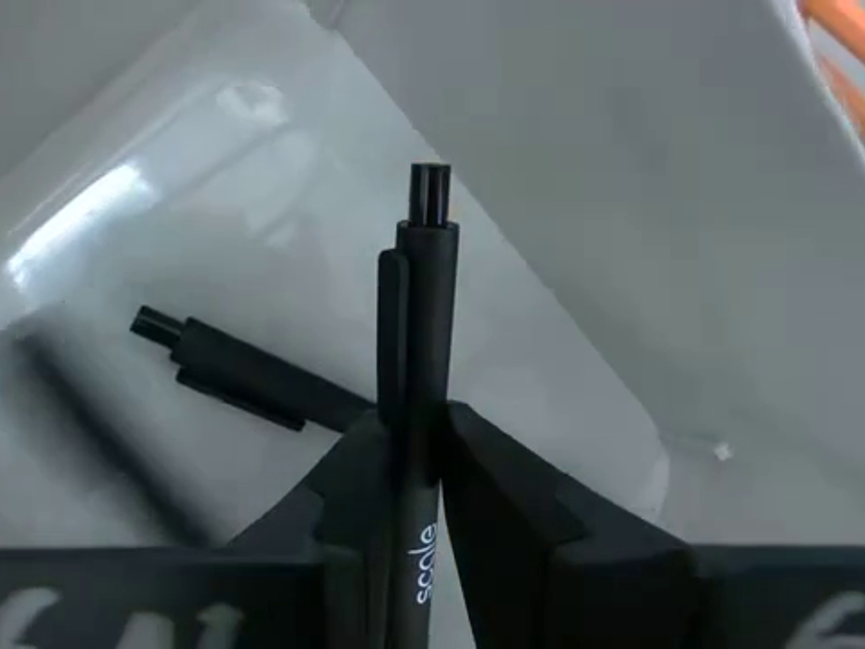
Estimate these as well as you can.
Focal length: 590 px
I need to know whether the black pen seen at 420,309 is less than 1 cm from the hand's fingertips.
1) No
2) Yes
Answer:
1
